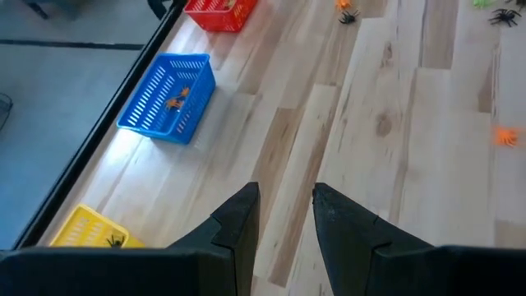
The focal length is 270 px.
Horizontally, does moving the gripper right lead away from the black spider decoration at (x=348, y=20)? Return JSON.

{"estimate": false}

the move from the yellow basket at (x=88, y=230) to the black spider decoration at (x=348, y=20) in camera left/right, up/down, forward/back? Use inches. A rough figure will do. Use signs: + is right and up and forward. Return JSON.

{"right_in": 15, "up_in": 13, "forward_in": 3}

